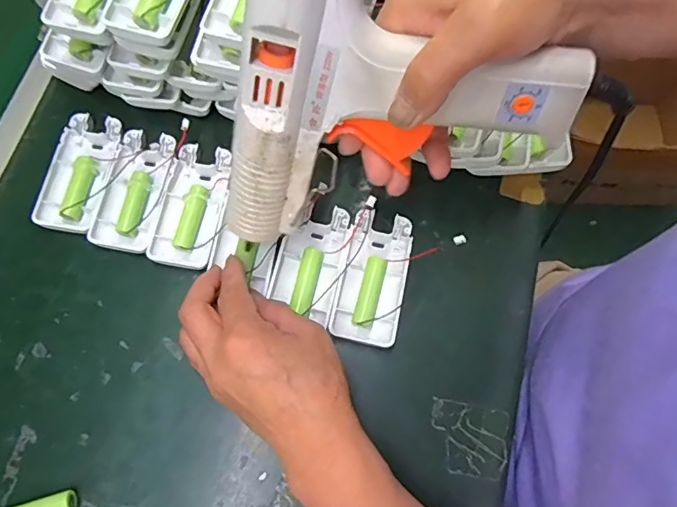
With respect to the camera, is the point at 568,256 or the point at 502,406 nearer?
the point at 502,406

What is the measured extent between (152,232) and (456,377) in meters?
0.236

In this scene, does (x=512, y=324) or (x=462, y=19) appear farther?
(x=512, y=324)

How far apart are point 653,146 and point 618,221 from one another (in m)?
0.296

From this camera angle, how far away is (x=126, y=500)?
311 mm

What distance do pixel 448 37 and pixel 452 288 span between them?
193 mm

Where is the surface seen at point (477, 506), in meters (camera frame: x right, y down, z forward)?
(0.086, 0.156, 0.315)

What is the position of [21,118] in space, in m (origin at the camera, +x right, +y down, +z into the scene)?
(-0.258, -0.110, 0.395)

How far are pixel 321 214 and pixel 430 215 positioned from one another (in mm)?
82

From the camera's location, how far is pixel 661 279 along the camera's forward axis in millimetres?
251

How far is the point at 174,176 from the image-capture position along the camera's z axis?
0.368m

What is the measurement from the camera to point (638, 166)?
3.433 ft

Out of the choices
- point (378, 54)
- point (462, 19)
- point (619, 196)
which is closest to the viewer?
point (462, 19)

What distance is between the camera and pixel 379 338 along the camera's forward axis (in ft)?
1.103

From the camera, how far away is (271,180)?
0.275 metres

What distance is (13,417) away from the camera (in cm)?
32.8

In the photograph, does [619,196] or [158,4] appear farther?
[619,196]

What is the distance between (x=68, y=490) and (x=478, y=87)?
1.093 ft

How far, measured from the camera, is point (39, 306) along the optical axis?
349mm

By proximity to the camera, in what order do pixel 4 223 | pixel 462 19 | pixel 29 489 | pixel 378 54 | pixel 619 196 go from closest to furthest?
1. pixel 462 19
2. pixel 378 54
3. pixel 29 489
4. pixel 4 223
5. pixel 619 196

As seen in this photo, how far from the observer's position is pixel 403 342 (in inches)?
13.75

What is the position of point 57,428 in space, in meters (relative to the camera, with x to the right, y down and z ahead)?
(-0.185, 0.116, 0.323)

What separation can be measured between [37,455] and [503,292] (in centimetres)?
33.4
